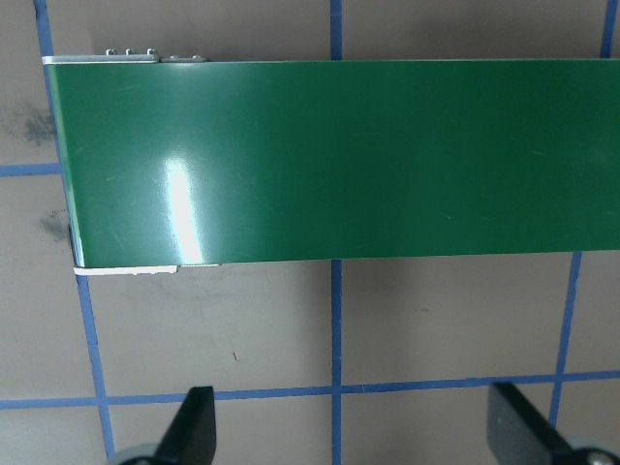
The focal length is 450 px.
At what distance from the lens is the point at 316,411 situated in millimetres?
475

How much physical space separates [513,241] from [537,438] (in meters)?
0.275

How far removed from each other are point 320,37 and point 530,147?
0.194 meters

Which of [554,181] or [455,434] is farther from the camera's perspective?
[455,434]

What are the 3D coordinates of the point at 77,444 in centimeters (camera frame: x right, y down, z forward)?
(-24.8, 22.3, 46.8)

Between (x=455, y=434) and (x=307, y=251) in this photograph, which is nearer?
(x=307, y=251)

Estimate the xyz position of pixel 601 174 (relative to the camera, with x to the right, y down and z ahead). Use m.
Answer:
(0.229, -0.045, 0.357)

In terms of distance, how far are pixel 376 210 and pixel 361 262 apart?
9.8 centimetres

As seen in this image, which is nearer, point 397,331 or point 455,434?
point 397,331

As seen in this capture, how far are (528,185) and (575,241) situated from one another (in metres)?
0.066

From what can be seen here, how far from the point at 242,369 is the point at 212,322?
0.197 feet

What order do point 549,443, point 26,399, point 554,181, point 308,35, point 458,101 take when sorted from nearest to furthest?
point 549,443 < point 458,101 < point 554,181 < point 308,35 < point 26,399

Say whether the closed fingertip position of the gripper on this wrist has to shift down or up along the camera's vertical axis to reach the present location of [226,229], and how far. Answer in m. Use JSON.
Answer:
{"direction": "up", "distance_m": 0.061}

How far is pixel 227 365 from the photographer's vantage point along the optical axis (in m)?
0.455

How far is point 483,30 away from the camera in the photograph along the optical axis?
389 millimetres

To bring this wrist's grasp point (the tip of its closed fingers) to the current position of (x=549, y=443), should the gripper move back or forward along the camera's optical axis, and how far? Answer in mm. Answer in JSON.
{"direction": "back", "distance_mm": 50}

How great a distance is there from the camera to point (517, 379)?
48.0cm

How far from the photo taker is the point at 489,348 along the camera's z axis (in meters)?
0.468

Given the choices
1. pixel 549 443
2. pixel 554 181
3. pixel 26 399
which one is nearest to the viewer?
pixel 549 443

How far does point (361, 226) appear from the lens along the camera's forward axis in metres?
0.352

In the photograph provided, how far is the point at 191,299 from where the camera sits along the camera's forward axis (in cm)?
43.5

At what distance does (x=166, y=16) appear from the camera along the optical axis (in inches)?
14.64

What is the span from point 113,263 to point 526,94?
339 mm

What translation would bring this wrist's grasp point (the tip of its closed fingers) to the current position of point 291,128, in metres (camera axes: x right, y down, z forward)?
(-0.029, -0.135, 0.171)

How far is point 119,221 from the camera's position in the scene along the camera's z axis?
34.0 centimetres

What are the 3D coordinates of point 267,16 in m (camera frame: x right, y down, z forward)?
(-0.039, -0.180, 0.376)

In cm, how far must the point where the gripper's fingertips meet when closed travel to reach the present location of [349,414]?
34.7
